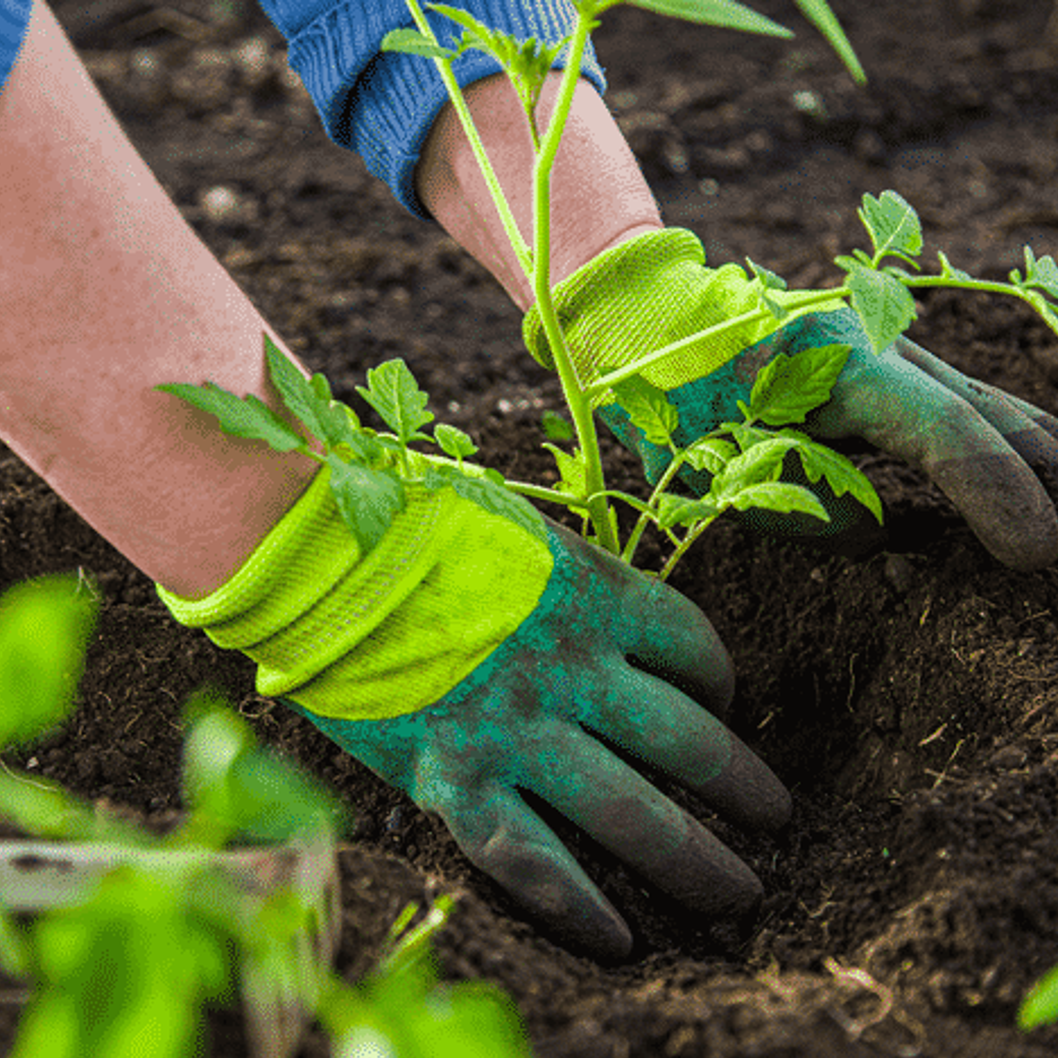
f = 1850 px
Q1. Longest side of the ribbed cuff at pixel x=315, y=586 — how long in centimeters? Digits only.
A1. 9.6

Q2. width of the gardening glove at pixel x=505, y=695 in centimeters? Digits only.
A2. 10.8

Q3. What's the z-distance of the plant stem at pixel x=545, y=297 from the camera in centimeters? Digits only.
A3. 61.8

